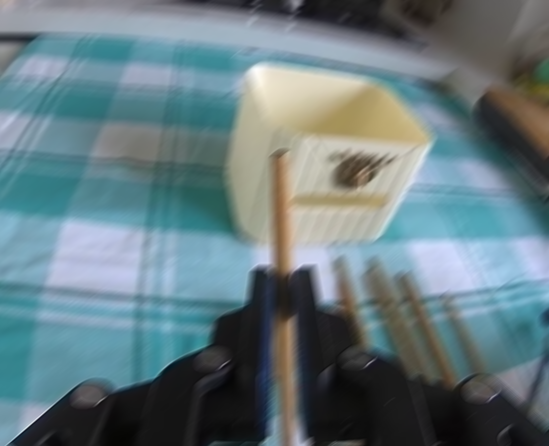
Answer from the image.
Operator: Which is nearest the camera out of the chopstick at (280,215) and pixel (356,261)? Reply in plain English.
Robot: In this photo, of the chopstick at (280,215) and pixel (356,261), the one closer to the camera is the chopstick at (280,215).
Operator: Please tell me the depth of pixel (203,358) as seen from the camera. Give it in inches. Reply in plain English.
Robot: Along the camera's viewing axis, pixel (203,358) is 3.2 inches out.
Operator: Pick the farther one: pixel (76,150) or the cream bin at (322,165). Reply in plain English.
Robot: Between pixel (76,150) and the cream bin at (322,165), the one lying at greater depth is pixel (76,150).
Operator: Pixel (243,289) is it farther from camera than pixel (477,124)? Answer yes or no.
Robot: no
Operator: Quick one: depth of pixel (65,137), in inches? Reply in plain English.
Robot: The range from the camera to pixel (65,137) is 16.2 inches.
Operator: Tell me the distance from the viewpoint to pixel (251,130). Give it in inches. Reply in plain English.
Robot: The camera sees pixel (251,130) at a depth of 13.2 inches.
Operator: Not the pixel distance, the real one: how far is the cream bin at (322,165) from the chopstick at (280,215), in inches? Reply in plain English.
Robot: As the crow flies, the cream bin at (322,165) to the chopstick at (280,215) is 7.6 inches.
